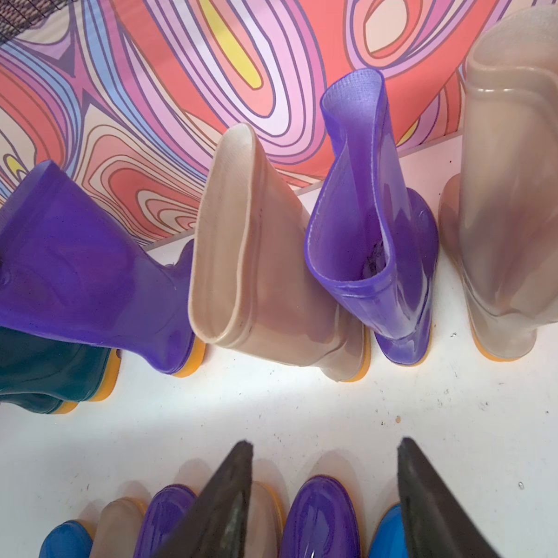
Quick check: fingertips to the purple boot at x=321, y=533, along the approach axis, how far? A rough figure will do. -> Approx. 4 in.
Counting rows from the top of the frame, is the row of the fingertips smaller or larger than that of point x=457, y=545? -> Smaller.
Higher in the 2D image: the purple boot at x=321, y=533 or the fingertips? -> The fingertips.
